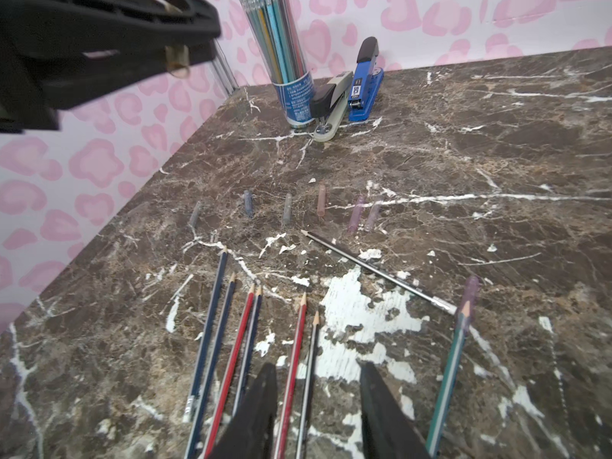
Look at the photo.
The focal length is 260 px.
Q: distance from camera to the green pencil at (x=453, y=358), in cm?
A: The camera is 18.9 centimetres from the green pencil at (x=453, y=358).
Q: For the spot at pixel (x=418, y=355) and the spot at pixel (x=391, y=228), whose distance to the camera is larger?
A: My answer is the spot at pixel (x=391, y=228).
Q: Could you estimate how far the spot at pixel (x=507, y=155) is from the camera, in cm?
A: Looks like 28.8 centimetres.
